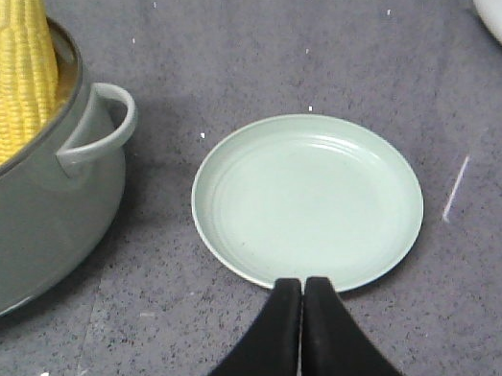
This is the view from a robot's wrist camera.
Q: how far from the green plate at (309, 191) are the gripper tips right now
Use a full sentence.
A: The green plate at (309, 191) sits 322 mm from the gripper's fingertips.
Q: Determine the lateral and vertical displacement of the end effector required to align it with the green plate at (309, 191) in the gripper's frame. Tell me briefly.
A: Go 8 mm right and 85 mm down.
